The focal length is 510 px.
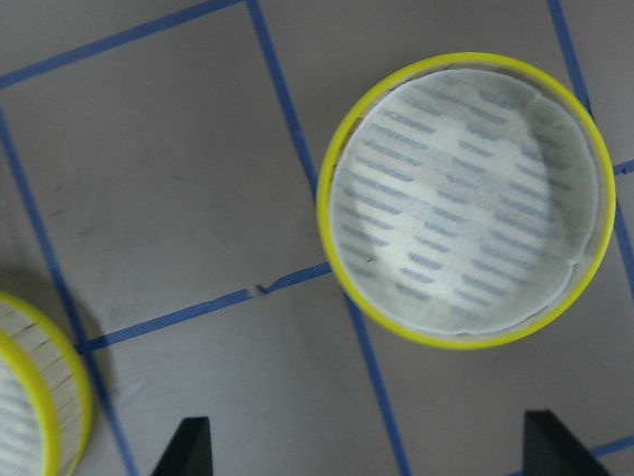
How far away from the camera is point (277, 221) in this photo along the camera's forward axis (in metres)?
0.444

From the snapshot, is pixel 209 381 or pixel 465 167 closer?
pixel 465 167

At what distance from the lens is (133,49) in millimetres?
428

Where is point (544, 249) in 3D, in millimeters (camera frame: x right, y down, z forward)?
(197, 10, 437)

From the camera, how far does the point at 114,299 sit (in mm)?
455

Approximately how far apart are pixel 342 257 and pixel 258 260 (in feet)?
0.254

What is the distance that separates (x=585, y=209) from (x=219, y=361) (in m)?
0.338

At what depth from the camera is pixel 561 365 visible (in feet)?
1.472

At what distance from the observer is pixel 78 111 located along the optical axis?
17.17 inches

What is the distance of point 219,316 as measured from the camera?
45.4cm

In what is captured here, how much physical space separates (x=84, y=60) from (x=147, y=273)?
187 millimetres

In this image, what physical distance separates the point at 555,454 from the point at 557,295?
32.1 cm

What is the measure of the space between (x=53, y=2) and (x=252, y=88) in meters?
0.179

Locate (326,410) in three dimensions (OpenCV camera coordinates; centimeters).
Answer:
(0.9, 15.5, 46.2)

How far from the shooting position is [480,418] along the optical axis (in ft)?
1.501

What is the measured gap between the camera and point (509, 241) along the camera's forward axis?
1.436ft

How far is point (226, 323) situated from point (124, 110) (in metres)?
0.202

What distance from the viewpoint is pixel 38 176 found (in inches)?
17.48

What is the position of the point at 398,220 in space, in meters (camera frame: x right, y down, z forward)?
(0.070, -0.015, 0.434)

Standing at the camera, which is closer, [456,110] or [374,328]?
[456,110]

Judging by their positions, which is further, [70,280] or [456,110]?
[70,280]
